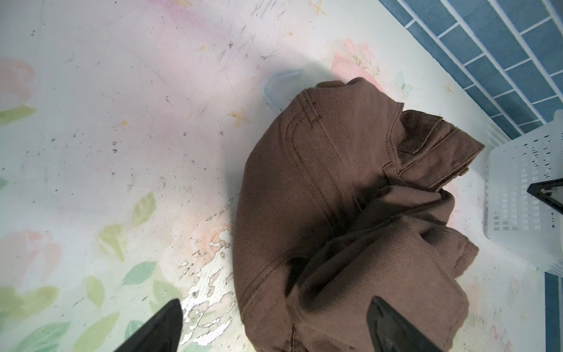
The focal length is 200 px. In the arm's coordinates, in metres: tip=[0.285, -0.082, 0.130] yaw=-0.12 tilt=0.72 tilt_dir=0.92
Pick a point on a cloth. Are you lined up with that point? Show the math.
Cloth: pixel (343, 144)
Where the gripper would land if it went straight down: (224, 259)
Offset right in the picture ~ 0.090 m
Offset up in the picture ~ 0.102 m
Picture right, in the arm's axes = (cos(yaw), sin(yaw)) = (cos(-0.12), sin(-0.12)) = (0.993, -0.120)
Picture up, in the arm's axes = (-sin(yaw), cos(yaw)) = (0.120, 0.993)
Move = offset right * picture right + offset up * picture up = 0.090 * (0.993, -0.120) + 0.102 * (0.120, 0.993) = (0.102, 0.090) m
New position = tip + move = (0.285, -0.082) + (0.102, 0.090) = (0.387, 0.008) m
Length of the move = sqrt(0.102**2 + 0.090**2) = 0.136 m
Lined up (within 0.02 m)? 0.136 >= 0.02, so no
